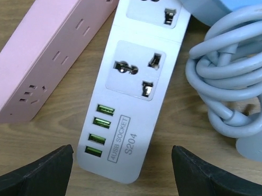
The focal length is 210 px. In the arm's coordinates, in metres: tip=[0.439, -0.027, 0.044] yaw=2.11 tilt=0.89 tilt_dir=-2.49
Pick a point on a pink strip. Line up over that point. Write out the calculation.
Pink strip: pixel (47, 55)
Where the gripper would land: (122, 149)
Offset right in the picture ~ -0.048 m
Offset up in the picture ~ 0.066 m
Picture right, in the arm's axes = (cos(yaw), sin(yaw)) = (cos(2.11), sin(2.11)) = (-0.513, 0.858)
Picture up, in the arm's axes = (-sin(yaw), cos(yaw)) = (-0.858, -0.513)
Move = offset right * picture right + offset up * picture up = -0.048 * (-0.513, 0.858) + 0.066 * (-0.858, -0.513) = (-0.032, -0.075) m
Goal = tip + move = (0.439, -0.027) + (-0.032, -0.075) = (0.407, -0.102) m
Distance to move = sqrt((-0.032)**2 + (-0.075)**2) = 0.082 m
Lined up to begin with (within 0.02 m)? 0.082 >= 0.02, so no
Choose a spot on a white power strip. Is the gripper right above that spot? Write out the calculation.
White power strip: pixel (134, 86)
Where the gripper would land: (122, 149)
Offset right in the picture ~ 0.010 m
Offset up in the picture ~ 0.044 m
Picture right, in the arm's axes = (cos(yaw), sin(yaw)) = (cos(2.11), sin(2.11)) = (-0.513, 0.858)
Picture up, in the arm's axes = (-sin(yaw), cos(yaw)) = (-0.858, -0.513)
Move = offset right * picture right + offset up * picture up = 0.010 * (-0.513, 0.858) + 0.044 * (-0.858, -0.513) = (-0.043, -0.014) m
Goal = tip + move = (0.439, -0.027) + (-0.043, -0.014) = (0.396, -0.041) m
Distance to move = sqrt((-0.043)**2 + (-0.014)**2) = 0.045 m
Lined up (within 0.02 m)? 0.045 >= 0.02, so no
